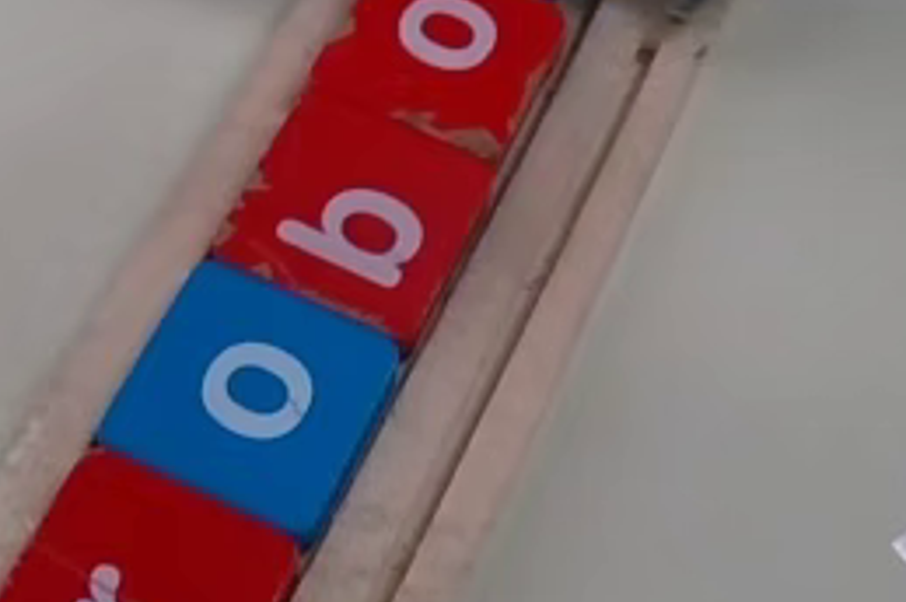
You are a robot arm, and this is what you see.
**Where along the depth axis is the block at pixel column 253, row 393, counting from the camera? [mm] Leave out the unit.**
179

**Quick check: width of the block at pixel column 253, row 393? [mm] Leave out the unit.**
31

